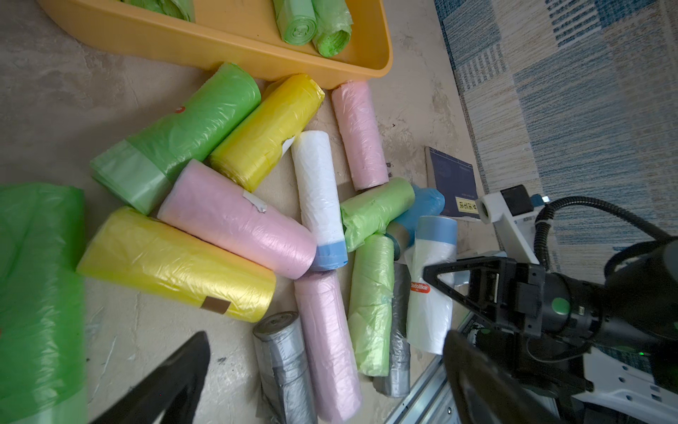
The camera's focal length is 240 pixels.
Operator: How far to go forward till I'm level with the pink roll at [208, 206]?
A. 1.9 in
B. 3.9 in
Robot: B
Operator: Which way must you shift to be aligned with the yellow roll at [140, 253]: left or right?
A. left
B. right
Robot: A
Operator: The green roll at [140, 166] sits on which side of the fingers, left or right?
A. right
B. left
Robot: B
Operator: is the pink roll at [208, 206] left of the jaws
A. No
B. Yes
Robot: B
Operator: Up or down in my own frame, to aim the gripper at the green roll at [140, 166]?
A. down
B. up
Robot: B
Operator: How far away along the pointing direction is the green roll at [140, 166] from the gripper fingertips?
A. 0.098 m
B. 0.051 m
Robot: A
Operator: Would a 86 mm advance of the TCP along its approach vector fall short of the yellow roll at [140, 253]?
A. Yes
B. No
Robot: B
